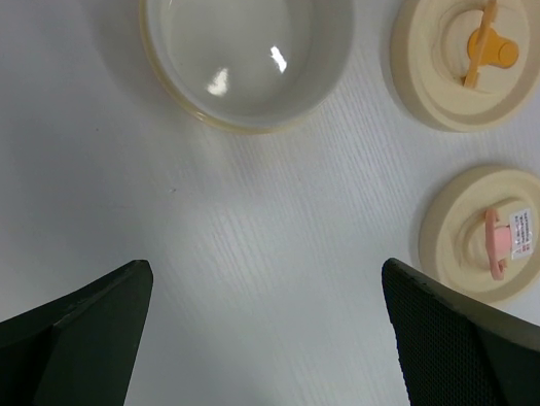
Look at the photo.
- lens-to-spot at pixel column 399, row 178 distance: 0.303 metres
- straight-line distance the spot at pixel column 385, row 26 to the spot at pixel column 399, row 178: 0.106 metres
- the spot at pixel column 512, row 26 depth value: 0.284 metres
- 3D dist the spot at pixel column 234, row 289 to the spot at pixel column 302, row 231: 0.065 metres
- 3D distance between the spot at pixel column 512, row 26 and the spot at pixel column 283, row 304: 0.254 metres
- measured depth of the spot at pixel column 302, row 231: 0.291 metres
